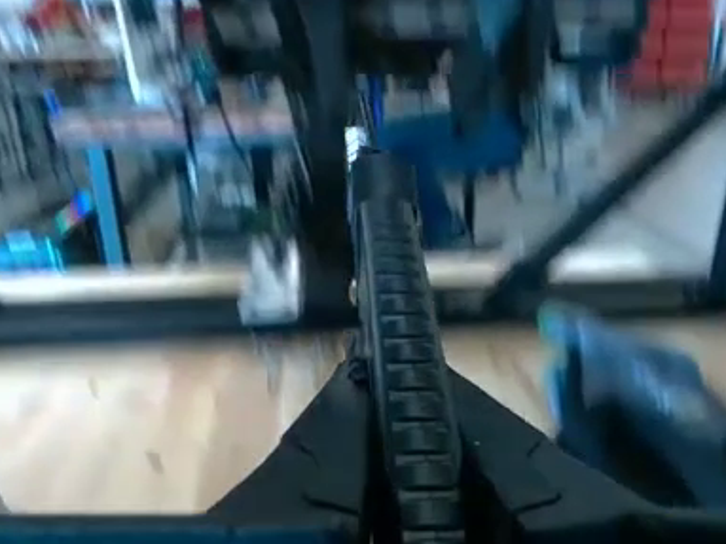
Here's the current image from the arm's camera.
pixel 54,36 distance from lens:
411 centimeters
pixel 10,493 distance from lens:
35 centimeters
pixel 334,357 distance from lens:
50 centimeters
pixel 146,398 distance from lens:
45 centimeters
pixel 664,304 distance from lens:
55 centimeters
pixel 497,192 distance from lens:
356 centimeters
